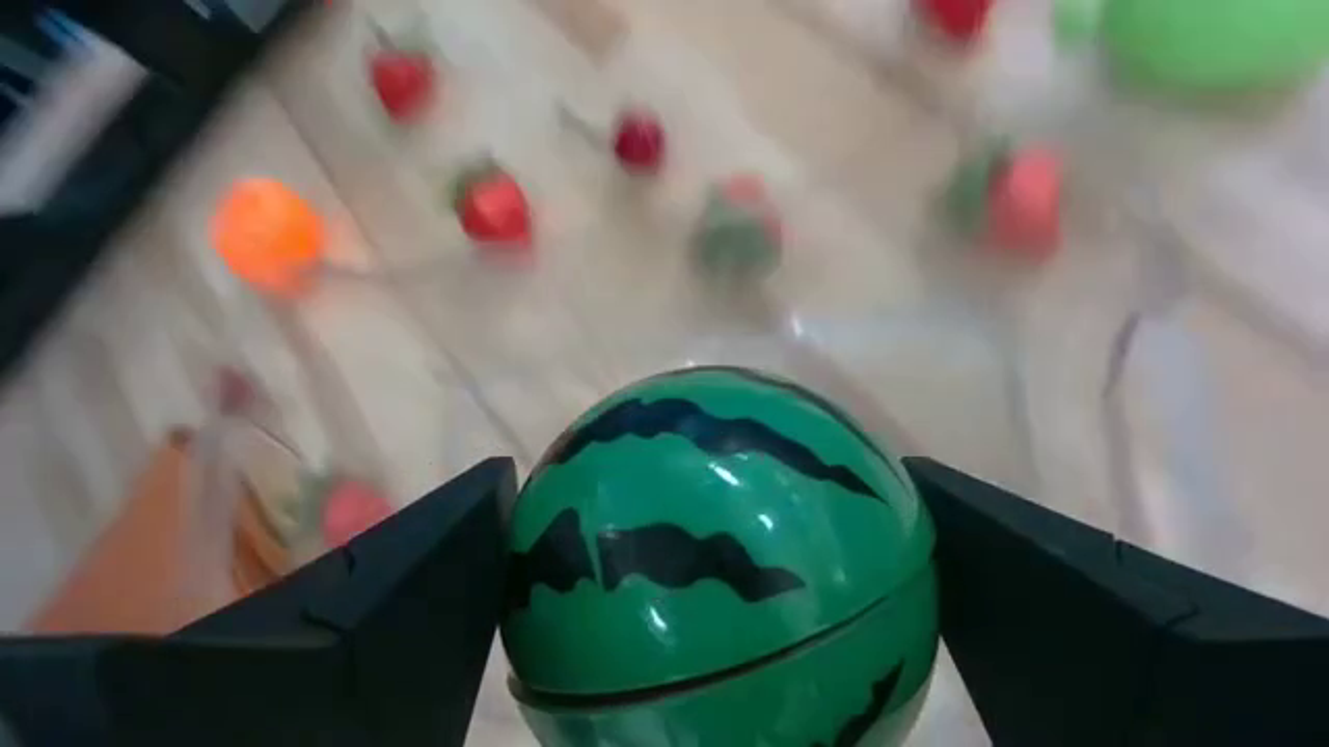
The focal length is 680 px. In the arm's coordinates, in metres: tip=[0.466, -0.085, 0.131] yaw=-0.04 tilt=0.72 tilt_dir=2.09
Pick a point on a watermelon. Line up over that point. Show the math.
Watermelon: at (715, 561)
Spot straight below the gripper: (727, 488)
Offset right in the picture ~ 0.009 m
Offset up in the picture ~ -0.010 m
Picture right, in the arm's axes = (cos(yaw), sin(yaw)) = (cos(-0.04), sin(-0.04)) = (0.999, -0.040)
Picture up, in the arm's axes = (-sin(yaw), cos(yaw)) = (0.040, 0.999)
Move = offset right * picture right + offset up * picture up = 0.009 * (0.999, -0.040) + (-0.010) * (0.040, 0.999) = (0.009, -0.010) m
Goal = tip + move = (0.466, -0.085) + (0.009, -0.010) = (0.475, -0.095) m
Length of the move = sqrt(0.009**2 + (-0.010)**2) = 0.013 m
Lined up before the move (within 0.02 m)? 0.013 < 0.02, so yes
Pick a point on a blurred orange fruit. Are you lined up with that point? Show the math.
Blurred orange fruit: at (268, 229)
Spot straight below the gripper: (727, 488)
Offset right in the picture ~ -0.275 m
Offset up in the picture ~ 0.141 m
Picture right, in the arm's axes = (cos(yaw), sin(yaw)) = (cos(-0.04), sin(-0.04)) = (0.999, -0.040)
Picture up, in the arm's axes = (-sin(yaw), cos(yaw)) = (0.040, 0.999)
Move = offset right * picture right + offset up * picture up = -0.275 * (0.999, -0.040) + 0.141 * (0.040, 0.999) = (-0.269, 0.152) m
Goal = tip + move = (0.466, -0.085) + (-0.269, 0.152) = (0.197, 0.067) m
Length of the move = sqrt((-0.269)**2 + 0.152**2) = 0.309 m
Lined up (within 0.02 m)? 0.309 >= 0.02, so no
